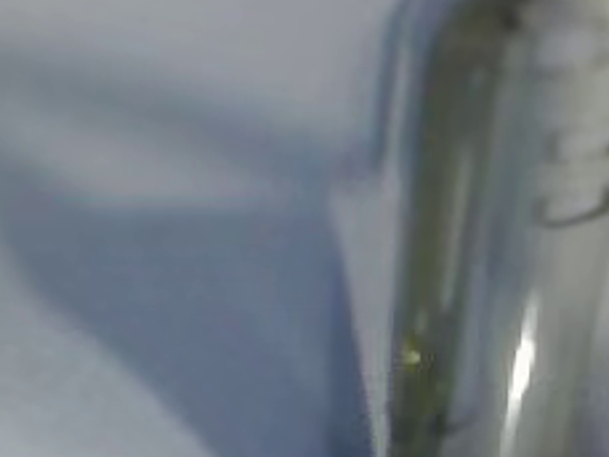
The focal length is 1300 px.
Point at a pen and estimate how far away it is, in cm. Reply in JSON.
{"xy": [546, 59], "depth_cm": 8.6}
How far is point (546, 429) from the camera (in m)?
0.102
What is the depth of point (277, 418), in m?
0.111
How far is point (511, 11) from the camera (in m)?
0.086
